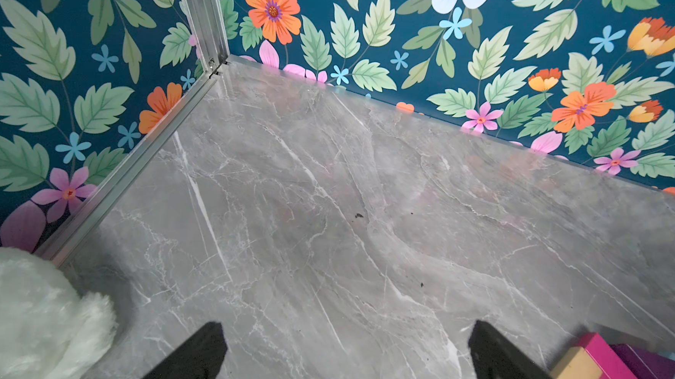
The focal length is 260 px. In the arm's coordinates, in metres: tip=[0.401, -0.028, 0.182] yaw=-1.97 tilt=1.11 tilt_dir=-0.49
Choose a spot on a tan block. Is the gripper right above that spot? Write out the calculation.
Tan block: at (576, 373)
Spot straight below the gripper: (318, 367)
Error right in the image ~ 0.253 m
Error up in the image ~ -0.003 m
Image right, in the arm's axes = (cos(yaw), sin(yaw)) = (cos(-1.97), sin(-1.97)) = (-0.389, -0.921)
Image up, in the arm's axes = (-sin(yaw), cos(yaw)) = (0.921, -0.389)
Move = error right * image right + error up * image up = 0.253 * (-0.389, -0.921) + (-0.003) * (0.921, -0.389) = (-0.101, -0.232) m
New position = tip + move = (0.401, -0.028) + (-0.101, -0.232) = (0.300, -0.260) m
Length of the move = sqrt((-0.101)**2 + (-0.232)**2) = 0.253 m
Lined up (within 0.02 m)? 0.253 >= 0.02, so no
